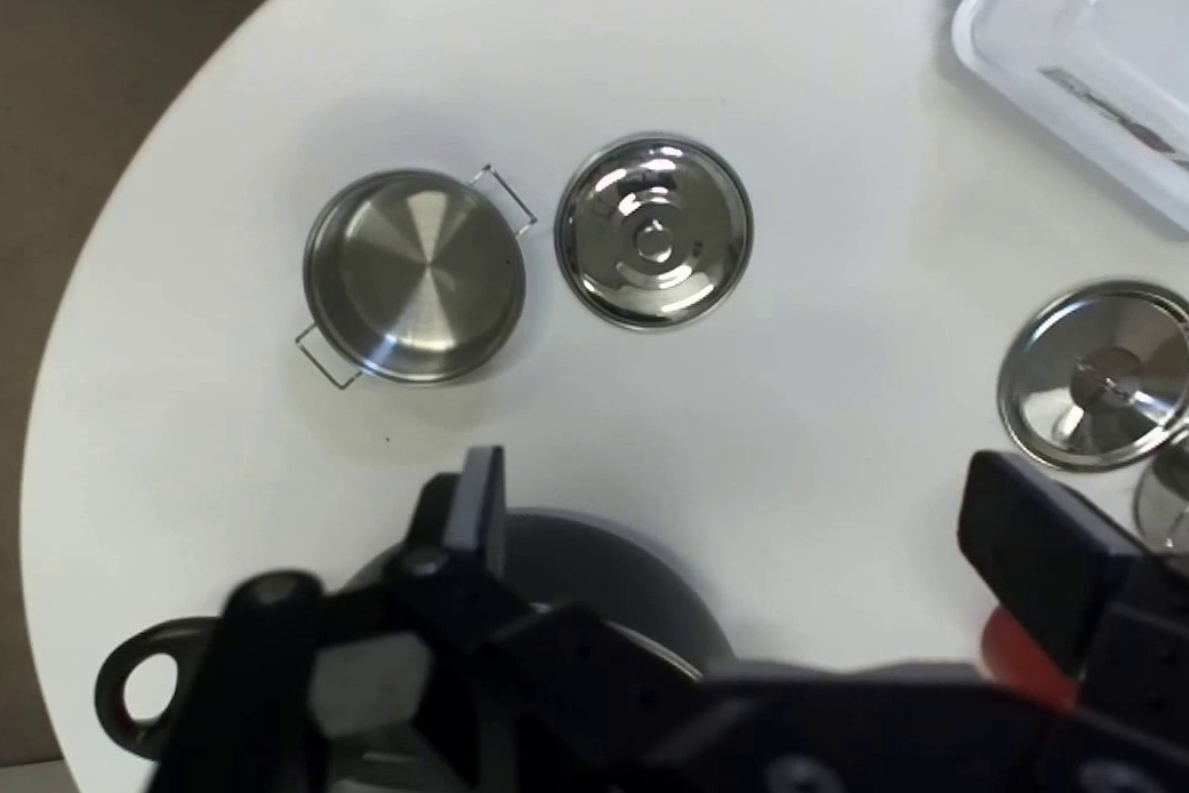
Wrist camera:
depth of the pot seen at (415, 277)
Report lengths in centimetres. 40.8 cm
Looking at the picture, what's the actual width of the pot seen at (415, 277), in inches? 4.2 in
